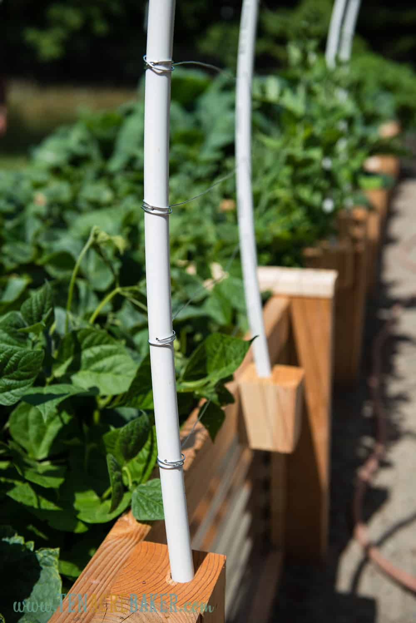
* **the green leaf @ (95, 361) width (real) (m):** 0.08
* **the wooden post @ (318, 406) depth (m):** 1.54
* **physical length of the wooden post @ (318, 406) (m):** 0.47
* **the green leaf @ (95, 361) depth (from camera) (m):** 1.00
